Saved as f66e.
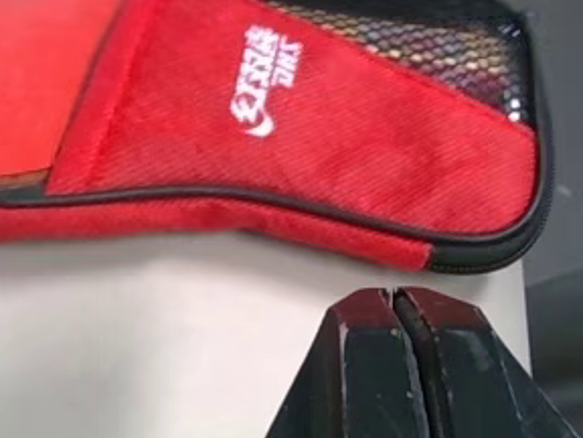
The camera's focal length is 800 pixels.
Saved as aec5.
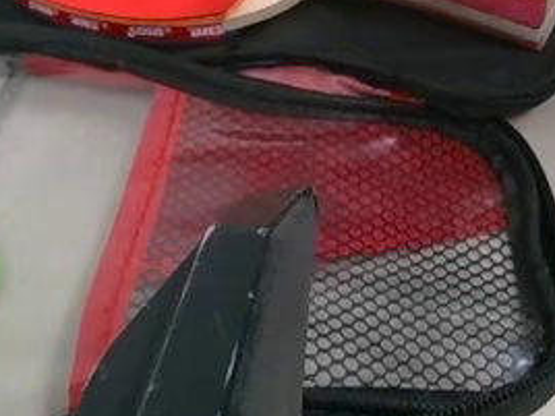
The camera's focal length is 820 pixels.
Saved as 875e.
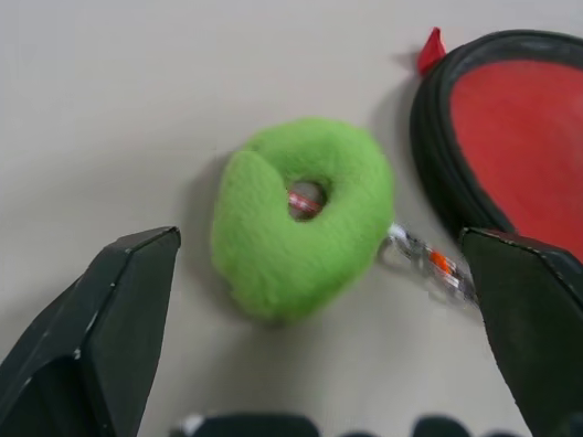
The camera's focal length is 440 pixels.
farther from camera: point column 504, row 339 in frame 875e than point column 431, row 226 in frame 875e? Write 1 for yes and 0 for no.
0
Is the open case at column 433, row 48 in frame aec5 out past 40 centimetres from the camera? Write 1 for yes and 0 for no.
0
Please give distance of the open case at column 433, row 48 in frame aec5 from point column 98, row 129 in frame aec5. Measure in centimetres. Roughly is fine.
about 12 centimetres
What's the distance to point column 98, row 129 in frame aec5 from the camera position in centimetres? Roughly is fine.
about 29 centimetres
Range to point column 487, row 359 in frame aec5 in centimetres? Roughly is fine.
about 20 centimetres
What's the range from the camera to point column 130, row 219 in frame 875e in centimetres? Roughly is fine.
about 14 centimetres
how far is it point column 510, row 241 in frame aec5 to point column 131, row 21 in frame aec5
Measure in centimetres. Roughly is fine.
about 16 centimetres
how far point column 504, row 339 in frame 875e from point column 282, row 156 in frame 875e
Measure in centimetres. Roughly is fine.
about 9 centimetres
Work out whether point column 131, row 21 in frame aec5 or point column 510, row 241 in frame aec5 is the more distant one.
point column 131, row 21 in frame aec5
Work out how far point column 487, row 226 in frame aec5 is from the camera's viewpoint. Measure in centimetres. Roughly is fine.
about 23 centimetres
